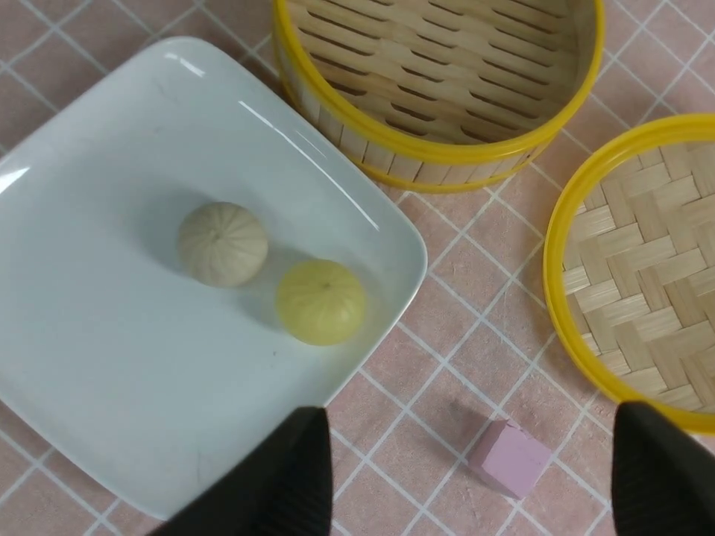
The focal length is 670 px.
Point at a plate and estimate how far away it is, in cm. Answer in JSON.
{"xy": [147, 365], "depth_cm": 41.2}
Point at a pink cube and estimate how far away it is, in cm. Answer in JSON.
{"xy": [508, 458], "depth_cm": 41.6}
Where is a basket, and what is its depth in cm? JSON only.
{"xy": [439, 83], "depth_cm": 47.4}
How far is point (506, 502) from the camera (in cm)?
44.4
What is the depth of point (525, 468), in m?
0.42
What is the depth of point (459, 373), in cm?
45.7
